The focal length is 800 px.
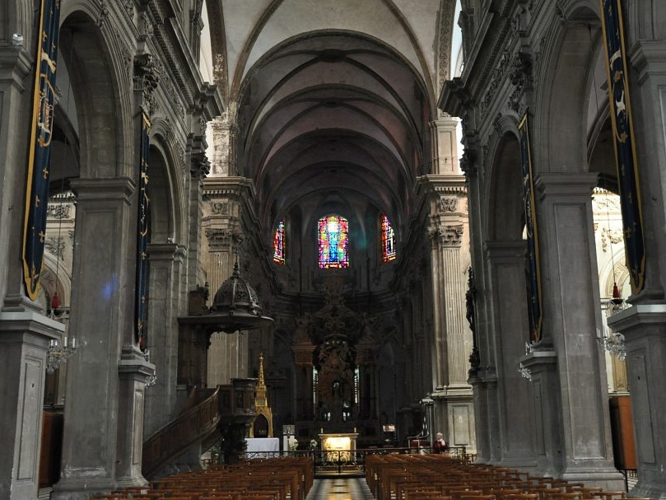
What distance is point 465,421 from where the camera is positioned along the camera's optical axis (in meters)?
25.5

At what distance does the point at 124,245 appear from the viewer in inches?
525

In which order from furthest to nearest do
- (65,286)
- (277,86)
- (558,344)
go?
(277,86), (65,286), (558,344)

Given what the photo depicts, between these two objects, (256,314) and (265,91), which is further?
(265,91)

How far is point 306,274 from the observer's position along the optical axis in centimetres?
4803

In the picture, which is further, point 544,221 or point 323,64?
point 323,64

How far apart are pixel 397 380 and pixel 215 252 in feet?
64.6

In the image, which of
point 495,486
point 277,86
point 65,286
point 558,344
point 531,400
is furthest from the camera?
point 277,86

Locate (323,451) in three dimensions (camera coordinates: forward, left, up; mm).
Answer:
(27078, 334, -6824)

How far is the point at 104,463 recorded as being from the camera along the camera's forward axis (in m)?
12.2

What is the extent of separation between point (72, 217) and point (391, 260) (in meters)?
23.3

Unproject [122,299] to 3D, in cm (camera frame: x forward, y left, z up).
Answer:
(1306, 344, -81)

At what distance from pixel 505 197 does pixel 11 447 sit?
1244 cm

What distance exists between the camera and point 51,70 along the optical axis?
9846mm

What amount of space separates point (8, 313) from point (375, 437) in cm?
3171

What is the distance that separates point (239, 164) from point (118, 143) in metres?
16.2

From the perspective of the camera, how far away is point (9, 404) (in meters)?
8.50

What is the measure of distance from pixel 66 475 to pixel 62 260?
1456 centimetres

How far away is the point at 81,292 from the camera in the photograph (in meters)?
12.9

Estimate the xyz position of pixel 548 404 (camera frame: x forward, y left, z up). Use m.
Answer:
(13.30, -3.58, -2.57)

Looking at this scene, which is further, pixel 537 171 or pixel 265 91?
pixel 265 91

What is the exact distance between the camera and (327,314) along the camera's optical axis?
43594 millimetres

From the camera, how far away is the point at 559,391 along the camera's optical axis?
13.1 m
